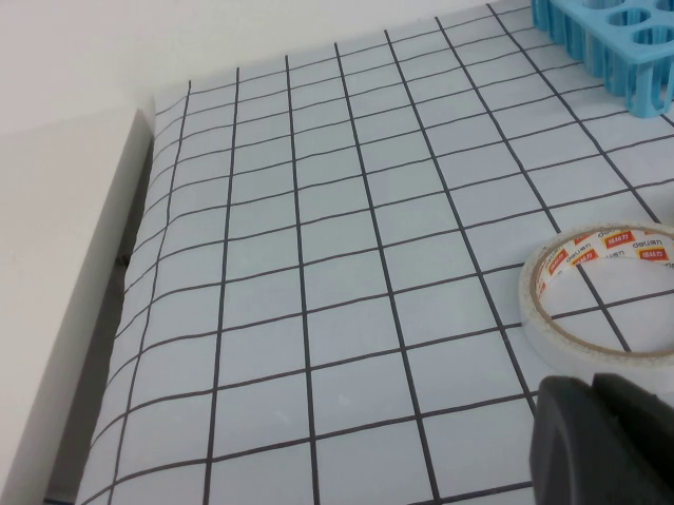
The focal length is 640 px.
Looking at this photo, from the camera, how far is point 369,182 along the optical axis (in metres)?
0.43

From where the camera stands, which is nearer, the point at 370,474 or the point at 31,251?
the point at 370,474

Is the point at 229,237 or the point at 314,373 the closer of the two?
the point at 314,373

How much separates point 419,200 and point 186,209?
0.554 ft

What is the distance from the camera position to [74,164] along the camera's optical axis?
1.893 feet

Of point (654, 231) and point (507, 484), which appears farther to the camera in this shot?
point (654, 231)

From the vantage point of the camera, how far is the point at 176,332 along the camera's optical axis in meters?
0.36

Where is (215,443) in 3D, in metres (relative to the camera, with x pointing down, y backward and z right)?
(0.088, -0.297, -0.056)

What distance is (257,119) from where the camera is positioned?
542 millimetres

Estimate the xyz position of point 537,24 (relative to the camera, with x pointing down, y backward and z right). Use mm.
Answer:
(-193, -550, 170)

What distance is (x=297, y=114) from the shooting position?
53.2 centimetres

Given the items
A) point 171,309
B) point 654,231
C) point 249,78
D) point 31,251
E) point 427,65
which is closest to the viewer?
point 654,231

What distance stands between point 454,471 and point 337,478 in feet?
0.16

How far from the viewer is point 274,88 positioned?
58.1cm

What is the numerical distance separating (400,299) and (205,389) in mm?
111

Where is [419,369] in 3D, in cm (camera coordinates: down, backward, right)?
(5.5, -30.3, 3.9)

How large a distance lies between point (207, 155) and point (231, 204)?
0.267 ft

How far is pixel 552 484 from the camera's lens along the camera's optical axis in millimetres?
102

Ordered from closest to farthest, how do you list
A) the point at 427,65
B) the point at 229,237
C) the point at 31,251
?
1. the point at 229,237
2. the point at 31,251
3. the point at 427,65

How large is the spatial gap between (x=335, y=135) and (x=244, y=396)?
244 mm

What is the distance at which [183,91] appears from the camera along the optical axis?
0.62 m

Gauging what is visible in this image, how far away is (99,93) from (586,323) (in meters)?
0.52

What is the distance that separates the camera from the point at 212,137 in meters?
0.54
